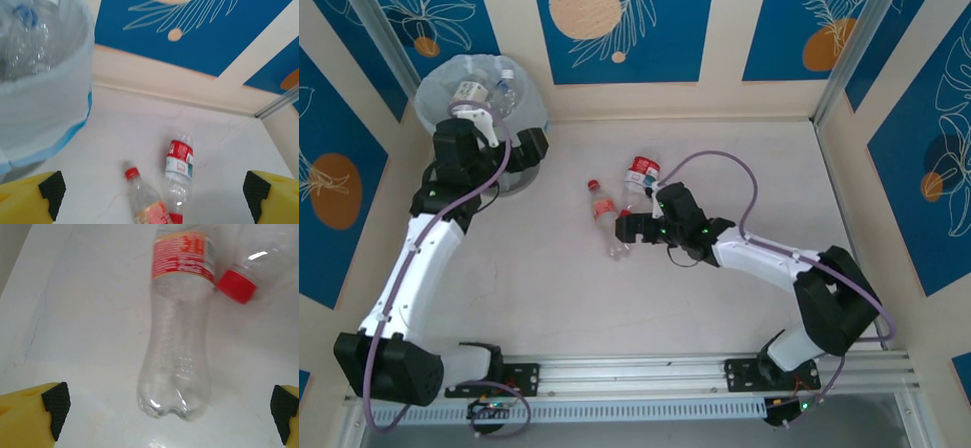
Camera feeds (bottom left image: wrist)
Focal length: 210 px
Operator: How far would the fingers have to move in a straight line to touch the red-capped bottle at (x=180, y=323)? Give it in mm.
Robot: approximately 97mm
